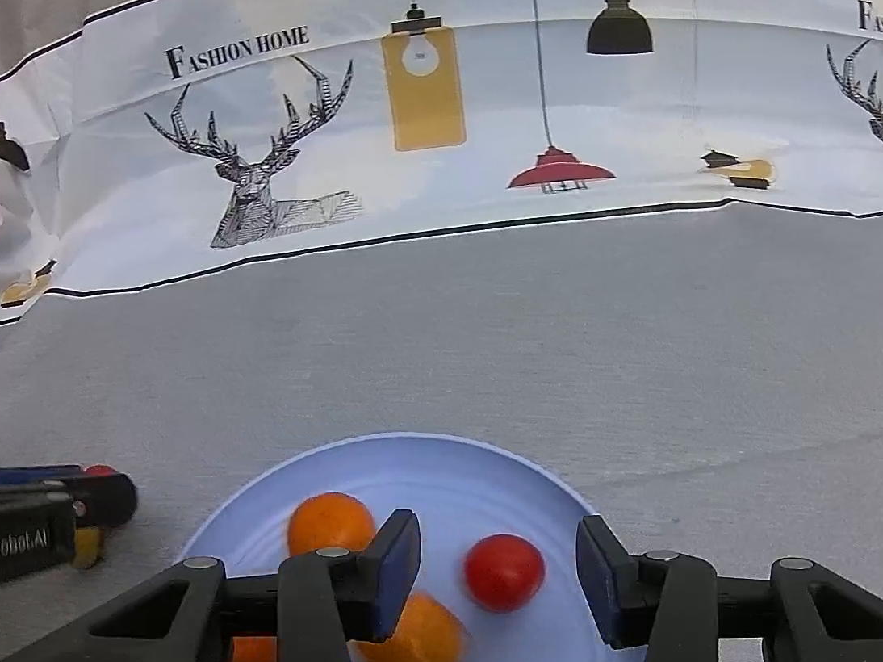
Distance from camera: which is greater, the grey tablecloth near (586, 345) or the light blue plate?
the grey tablecloth

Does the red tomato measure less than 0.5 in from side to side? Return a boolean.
false

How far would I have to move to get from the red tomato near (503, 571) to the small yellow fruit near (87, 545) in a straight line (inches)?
approx. 8 in

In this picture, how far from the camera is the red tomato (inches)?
approx. 9 in

